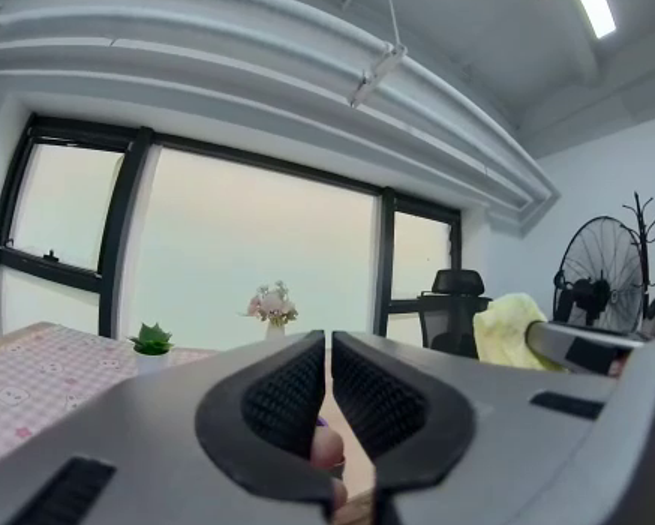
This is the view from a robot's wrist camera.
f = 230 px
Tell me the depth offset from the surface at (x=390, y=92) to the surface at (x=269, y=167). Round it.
0.4 meters.
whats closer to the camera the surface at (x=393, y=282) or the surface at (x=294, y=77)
The surface at (x=294, y=77).
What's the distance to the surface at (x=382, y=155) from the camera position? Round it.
1.3 meters.
